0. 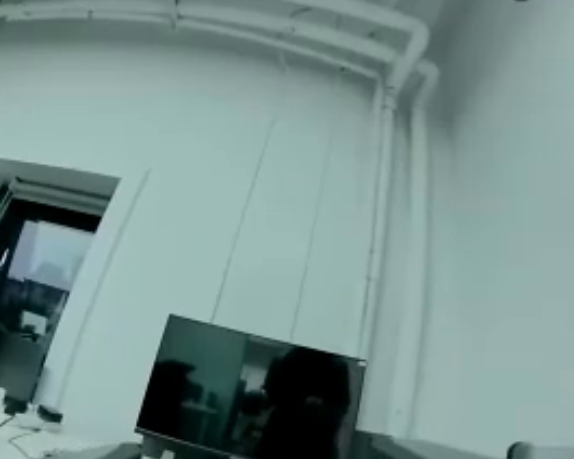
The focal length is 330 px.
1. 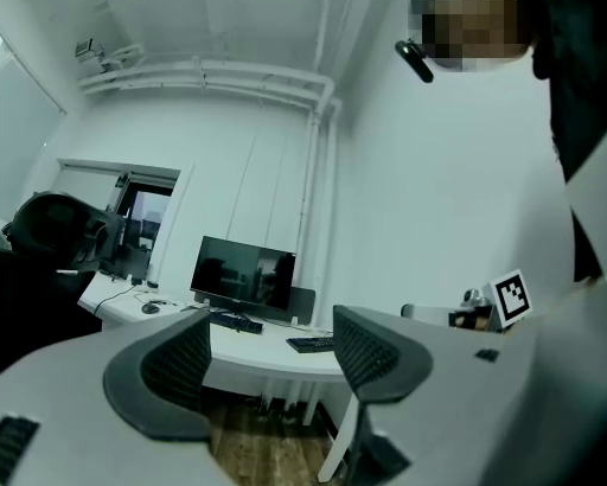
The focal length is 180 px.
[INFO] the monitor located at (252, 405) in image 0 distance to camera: 0.81 metres
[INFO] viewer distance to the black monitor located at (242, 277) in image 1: 1.04 metres
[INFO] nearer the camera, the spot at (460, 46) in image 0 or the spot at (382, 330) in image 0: the spot at (382, 330) in image 0
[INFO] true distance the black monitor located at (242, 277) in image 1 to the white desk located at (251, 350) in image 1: 0.49 metres
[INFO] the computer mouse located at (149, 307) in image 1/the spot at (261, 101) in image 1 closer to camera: the computer mouse located at (149, 307) in image 1
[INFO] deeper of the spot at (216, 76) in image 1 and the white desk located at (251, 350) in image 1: the spot at (216, 76) in image 1
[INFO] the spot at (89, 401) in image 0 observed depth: 0.92 metres
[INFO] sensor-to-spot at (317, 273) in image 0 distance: 1.30 metres
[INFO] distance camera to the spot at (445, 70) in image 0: 2.14 metres
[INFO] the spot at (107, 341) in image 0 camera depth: 1.03 metres
